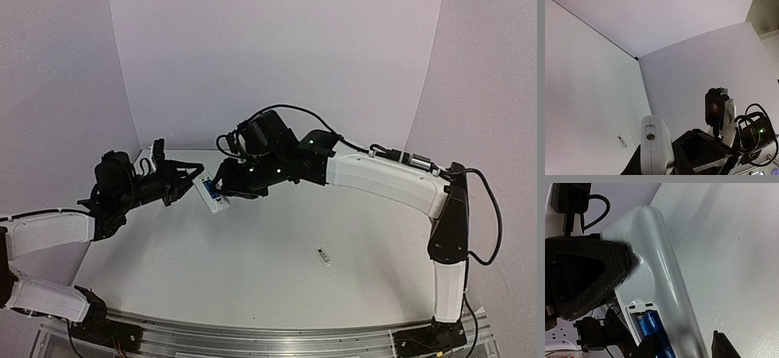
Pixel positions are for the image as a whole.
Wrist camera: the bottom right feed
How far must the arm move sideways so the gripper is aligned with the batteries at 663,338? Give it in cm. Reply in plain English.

I need to move sideways to line up with the batteries at 663,338, and the move is 1.2 centimetres left.

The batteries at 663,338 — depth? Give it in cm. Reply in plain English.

The batteries at 663,338 has a depth from the camera of 8.9 centimetres.

